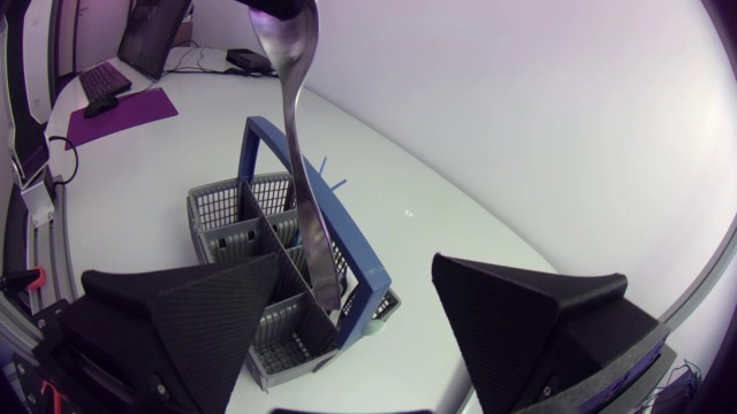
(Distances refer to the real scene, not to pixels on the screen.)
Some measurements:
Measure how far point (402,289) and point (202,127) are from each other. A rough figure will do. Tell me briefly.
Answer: ~58 cm
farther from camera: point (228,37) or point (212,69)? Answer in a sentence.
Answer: Point (228,37) is the more distant one.
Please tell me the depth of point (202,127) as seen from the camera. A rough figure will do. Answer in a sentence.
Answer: I'd say 56 cm.
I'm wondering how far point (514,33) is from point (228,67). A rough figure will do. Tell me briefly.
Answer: Estimated: 109 cm.
